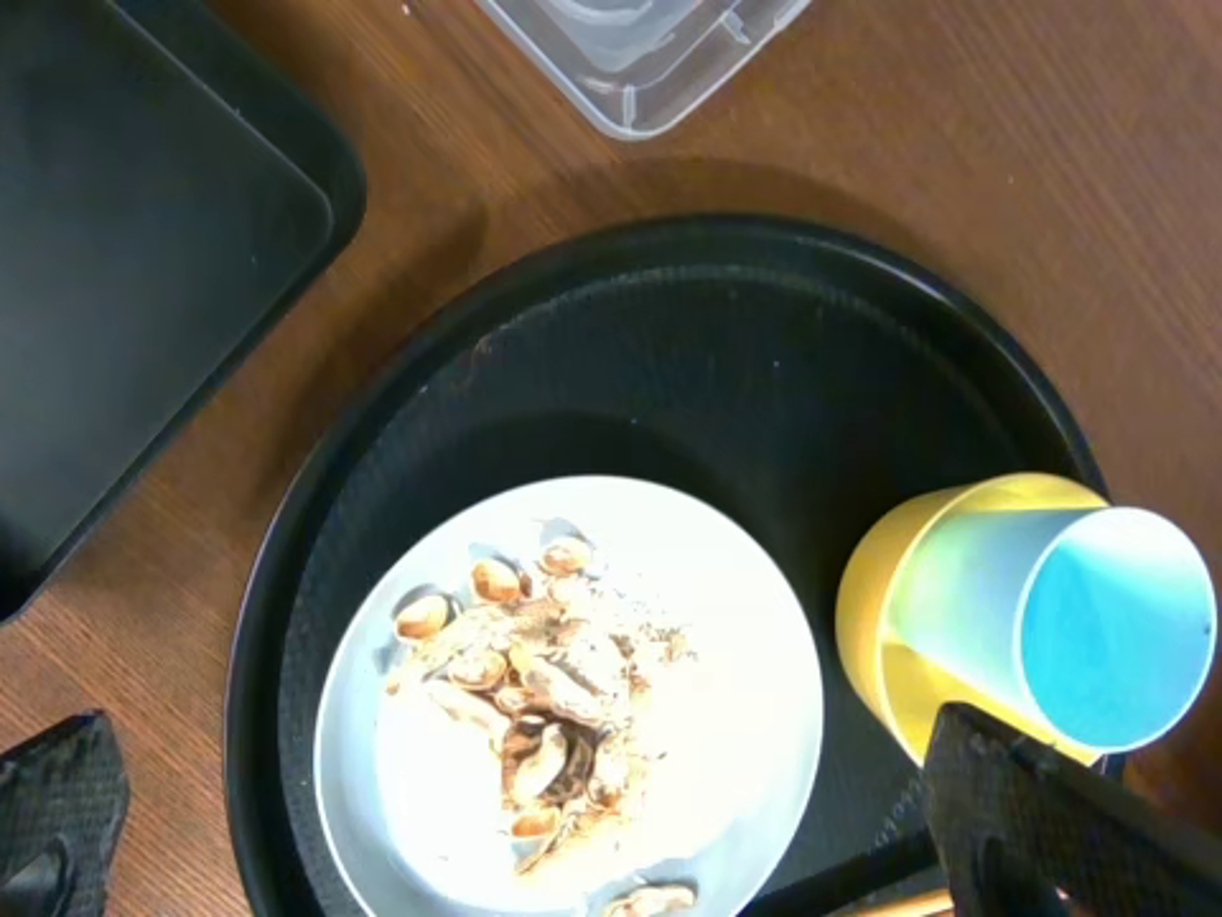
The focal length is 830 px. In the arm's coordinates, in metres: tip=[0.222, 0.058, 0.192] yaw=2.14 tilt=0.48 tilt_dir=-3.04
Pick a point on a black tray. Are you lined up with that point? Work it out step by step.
Black tray: pixel (39, 194)
Going straight down, the gripper lands at: (395, 538)
Error right in the picture ≈ -0.114 m
Error up in the picture ≈ 0.111 m
Picture right, in the arm's axes = (cos(yaw), sin(yaw)) = (cos(2.14), sin(2.14)) = (-0.539, 0.842)
Picture up, in the arm's axes = (-sin(yaw), cos(yaw)) = (-0.842, -0.539)
Move = error right · picture right + error up · picture up = -0.114 · (-0.539, 0.842) + 0.111 · (-0.842, -0.539) = (-0.032, -0.156) m
New position = tip + move = (0.222, 0.058) + (-0.032, -0.156) = (0.190, -0.098) m
Length of the move = √((-0.032)² + (-0.156)²) = 0.159 m
Lined up (within 0.02 m)? 0.159 ≥ 0.02, so no
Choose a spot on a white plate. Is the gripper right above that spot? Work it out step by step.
White plate: pixel (408, 785)
Going straight down, the gripper lands at: (395, 538)
Error right in the picture ≈ 0.004 m
Error up in the picture ≈ -0.090 m
Picture right, in the arm's axes = (cos(yaw), sin(yaw)) = (cos(2.14), sin(2.14)) = (-0.539, 0.842)
Picture up, in the arm's axes = (-sin(yaw), cos(yaw)) = (-0.842, -0.539)
Move = error right · picture right + error up · picture up = 0.004 · (-0.539, 0.842) + (-0.090) · (-0.842, -0.539) = (0.074, 0.052) m
New position = tip + move = (0.222, 0.058) + (0.074, 0.052) = (0.296, 0.110) m
Length of the move = √(0.074² + 0.052²) = 0.090 m
Lined up (within 0.02 m)? 0.090 ≥ 0.02, so no
